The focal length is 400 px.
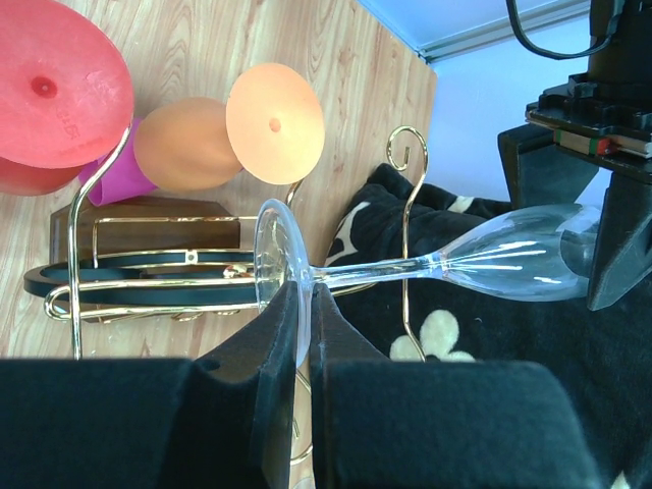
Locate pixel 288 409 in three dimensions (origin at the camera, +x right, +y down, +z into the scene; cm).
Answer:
(-0.8, 4.1, 9.6)

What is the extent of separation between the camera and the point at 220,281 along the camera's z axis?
22.5cm

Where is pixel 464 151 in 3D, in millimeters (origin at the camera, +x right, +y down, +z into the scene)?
(280, -180, 784)

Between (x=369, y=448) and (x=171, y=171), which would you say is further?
(x=171, y=171)

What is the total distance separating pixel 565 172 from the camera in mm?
239

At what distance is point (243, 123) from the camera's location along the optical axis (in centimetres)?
23.6

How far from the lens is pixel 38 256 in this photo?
1.284 feet

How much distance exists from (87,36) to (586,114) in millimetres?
245

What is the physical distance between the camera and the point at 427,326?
0.443 metres

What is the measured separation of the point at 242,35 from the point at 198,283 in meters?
0.435

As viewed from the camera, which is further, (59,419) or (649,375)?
(649,375)

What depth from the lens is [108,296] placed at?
212mm

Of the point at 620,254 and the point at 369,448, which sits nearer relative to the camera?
the point at 369,448

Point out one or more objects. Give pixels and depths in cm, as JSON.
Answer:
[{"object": "bowl", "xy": [520, 260], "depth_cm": 19.2}, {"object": "stem", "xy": [387, 269], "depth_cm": 18.0}]

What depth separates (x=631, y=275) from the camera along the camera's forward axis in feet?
0.657

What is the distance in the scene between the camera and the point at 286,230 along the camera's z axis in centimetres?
16.9

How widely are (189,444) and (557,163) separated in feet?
0.851

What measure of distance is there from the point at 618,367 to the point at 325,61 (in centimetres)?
55.7
